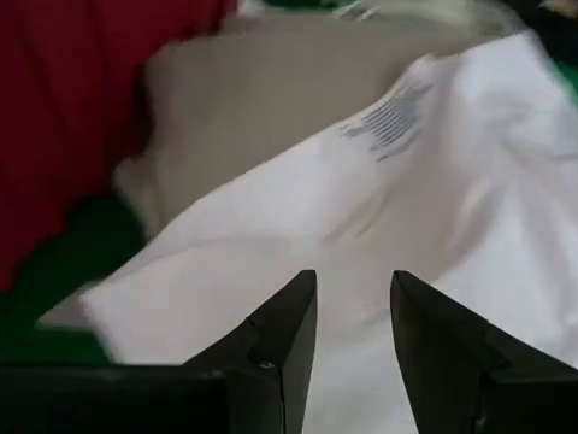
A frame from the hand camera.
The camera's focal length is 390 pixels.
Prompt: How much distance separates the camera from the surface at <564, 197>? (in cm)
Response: 20 centimeters

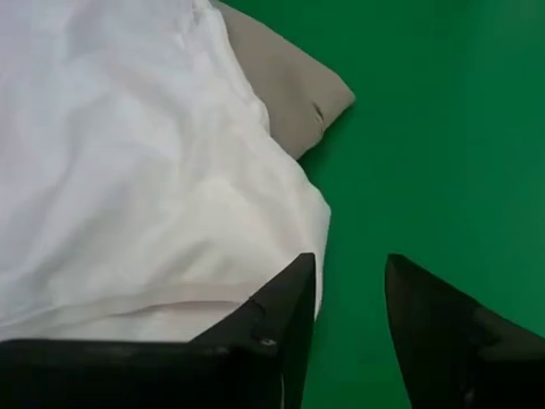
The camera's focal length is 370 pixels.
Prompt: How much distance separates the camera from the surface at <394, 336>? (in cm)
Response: 9 centimeters

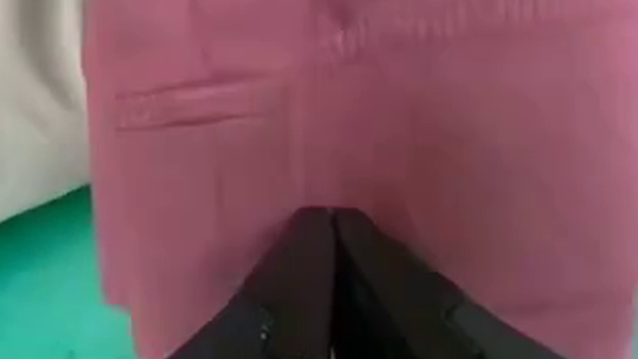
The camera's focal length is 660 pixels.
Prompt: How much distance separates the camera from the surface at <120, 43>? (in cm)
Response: 12 centimeters

